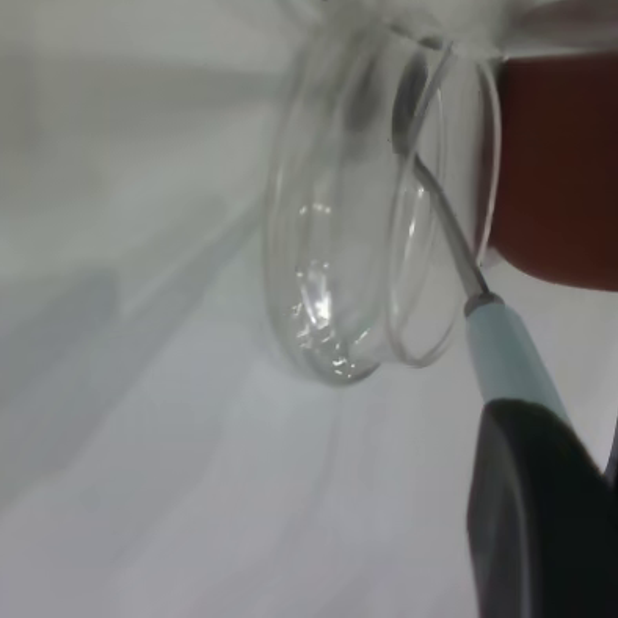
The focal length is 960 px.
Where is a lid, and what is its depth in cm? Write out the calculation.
Location: (366, 295)
Edges: (348, 379), (412, 15)
Apparent span = sqrt((412 - 348)**2 + (379 - 15)**2) = 370 px
True span ~ 9.2 cm
Depth = focal length * true span / apparent span = 960 * 9.2 / 370 = 23.9 cm
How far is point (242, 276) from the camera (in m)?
0.19
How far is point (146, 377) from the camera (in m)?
0.17
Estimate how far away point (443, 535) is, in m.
0.36
